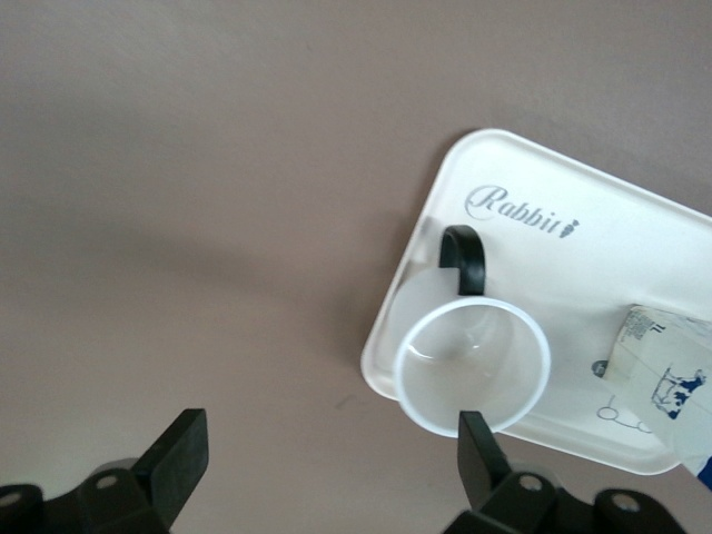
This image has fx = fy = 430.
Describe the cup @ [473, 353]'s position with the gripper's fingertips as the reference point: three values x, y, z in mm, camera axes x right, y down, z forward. (101, 3, 181)
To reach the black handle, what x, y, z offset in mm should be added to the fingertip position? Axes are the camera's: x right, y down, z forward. (71, -78, 93)
